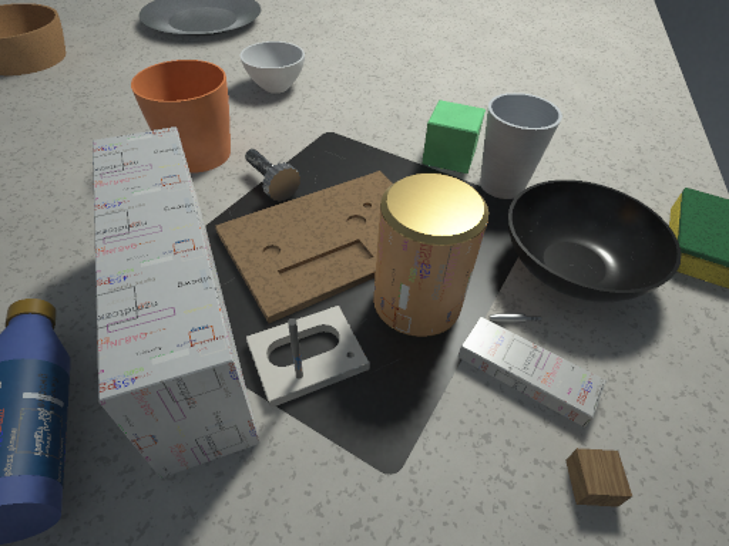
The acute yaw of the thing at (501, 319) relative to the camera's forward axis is 88°.
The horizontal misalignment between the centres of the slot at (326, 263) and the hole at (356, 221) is 6.3cm.
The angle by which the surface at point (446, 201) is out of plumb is 90°.
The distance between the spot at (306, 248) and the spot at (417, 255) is 15.0cm.
